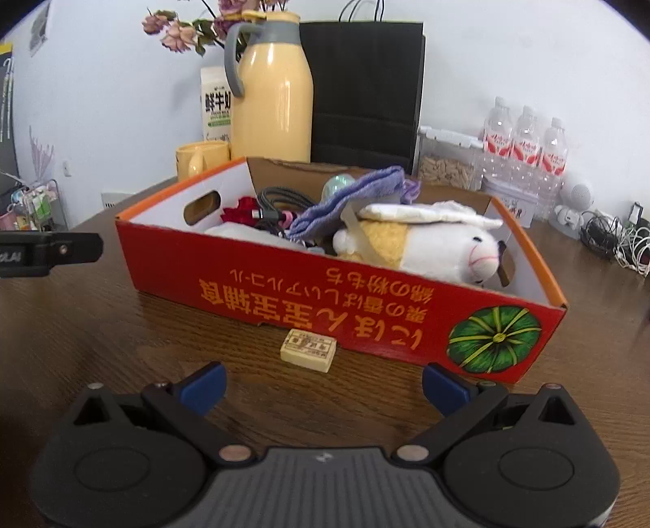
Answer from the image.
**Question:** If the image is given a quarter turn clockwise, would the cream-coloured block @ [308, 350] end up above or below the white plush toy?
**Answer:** Above.

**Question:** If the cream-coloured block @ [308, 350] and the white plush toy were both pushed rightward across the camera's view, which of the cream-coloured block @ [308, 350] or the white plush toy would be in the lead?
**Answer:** The white plush toy.

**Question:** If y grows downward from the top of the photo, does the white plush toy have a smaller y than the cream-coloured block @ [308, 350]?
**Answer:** Yes.

